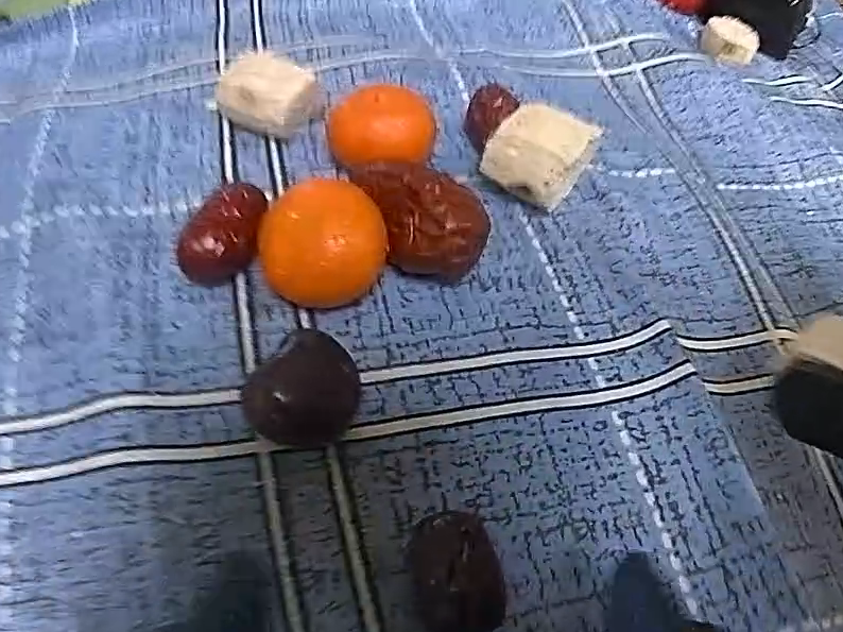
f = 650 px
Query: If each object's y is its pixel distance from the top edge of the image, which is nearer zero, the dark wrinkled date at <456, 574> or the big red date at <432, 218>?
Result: The big red date
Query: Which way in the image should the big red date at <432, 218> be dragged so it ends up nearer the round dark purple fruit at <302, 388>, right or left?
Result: Left
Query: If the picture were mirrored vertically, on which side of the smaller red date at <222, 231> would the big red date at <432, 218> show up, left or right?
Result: Right
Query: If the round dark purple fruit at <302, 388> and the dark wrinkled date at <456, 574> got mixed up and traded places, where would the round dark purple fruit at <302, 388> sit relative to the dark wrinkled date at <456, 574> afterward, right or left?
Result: Right
